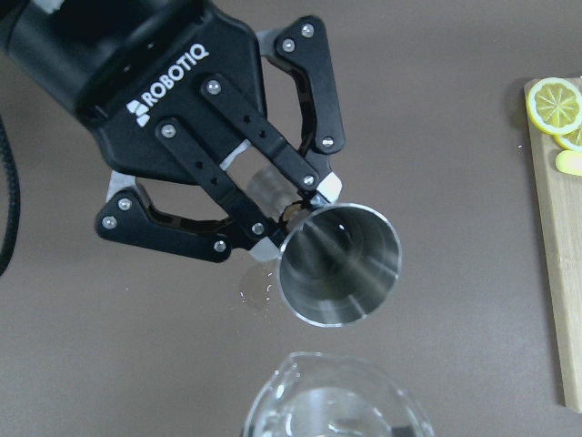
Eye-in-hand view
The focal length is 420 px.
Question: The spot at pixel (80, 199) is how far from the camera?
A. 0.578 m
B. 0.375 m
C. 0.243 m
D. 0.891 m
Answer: B

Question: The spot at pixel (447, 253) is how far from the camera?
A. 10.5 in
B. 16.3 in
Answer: B

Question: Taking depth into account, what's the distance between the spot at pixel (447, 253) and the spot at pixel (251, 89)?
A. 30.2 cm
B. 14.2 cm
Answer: A

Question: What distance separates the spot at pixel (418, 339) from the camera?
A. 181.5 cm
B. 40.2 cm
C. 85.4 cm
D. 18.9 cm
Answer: B

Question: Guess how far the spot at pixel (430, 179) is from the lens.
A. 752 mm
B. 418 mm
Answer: B

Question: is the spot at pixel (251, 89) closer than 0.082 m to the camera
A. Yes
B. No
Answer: B

